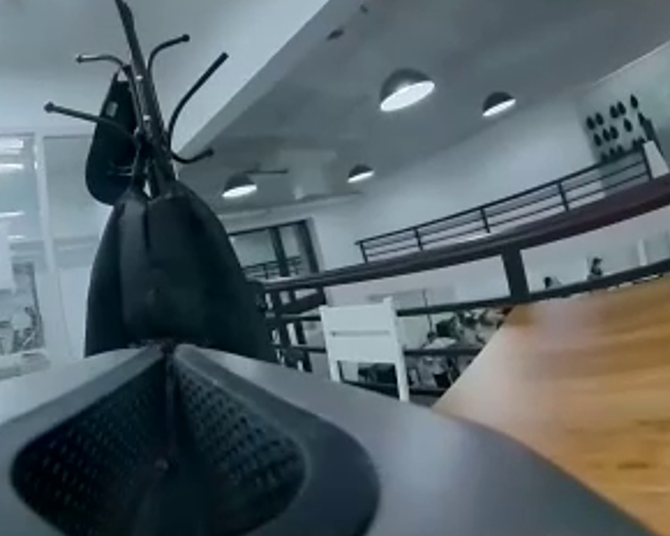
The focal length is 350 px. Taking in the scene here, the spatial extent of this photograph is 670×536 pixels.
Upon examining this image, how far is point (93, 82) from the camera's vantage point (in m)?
1.964

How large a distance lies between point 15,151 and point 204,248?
2.333m

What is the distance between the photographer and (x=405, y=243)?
24.508 ft

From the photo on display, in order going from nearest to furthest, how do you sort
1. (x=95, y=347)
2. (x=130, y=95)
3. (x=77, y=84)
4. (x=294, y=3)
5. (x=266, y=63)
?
(x=95, y=347)
(x=130, y=95)
(x=294, y=3)
(x=266, y=63)
(x=77, y=84)

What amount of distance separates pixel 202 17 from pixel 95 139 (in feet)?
6.845

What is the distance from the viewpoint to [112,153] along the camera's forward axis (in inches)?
21.85

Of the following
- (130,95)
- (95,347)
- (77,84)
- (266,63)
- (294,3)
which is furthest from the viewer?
(77,84)

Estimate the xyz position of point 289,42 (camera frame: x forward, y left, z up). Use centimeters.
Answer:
(152.3, 14.4, 109.0)

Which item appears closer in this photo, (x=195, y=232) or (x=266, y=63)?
(x=195, y=232)

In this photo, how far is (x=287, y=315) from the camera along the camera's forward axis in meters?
2.120

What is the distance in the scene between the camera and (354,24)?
2.982 meters

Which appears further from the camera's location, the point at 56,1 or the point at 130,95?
the point at 56,1

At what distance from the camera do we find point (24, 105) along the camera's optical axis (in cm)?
157.1

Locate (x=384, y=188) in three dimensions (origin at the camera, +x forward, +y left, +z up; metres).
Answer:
(7.108, -1.005, 1.506)

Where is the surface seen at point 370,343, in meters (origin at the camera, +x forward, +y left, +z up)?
(1.480, -0.144, -0.292)

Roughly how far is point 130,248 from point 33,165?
2200mm

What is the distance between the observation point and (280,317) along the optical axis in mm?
2107

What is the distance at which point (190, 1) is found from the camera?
1.966 meters

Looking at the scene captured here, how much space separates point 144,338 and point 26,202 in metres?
2.173

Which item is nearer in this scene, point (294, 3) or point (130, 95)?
point (130, 95)

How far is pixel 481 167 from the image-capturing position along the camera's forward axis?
5.965m

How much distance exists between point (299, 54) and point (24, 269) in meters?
2.127

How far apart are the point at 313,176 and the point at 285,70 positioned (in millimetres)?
3932
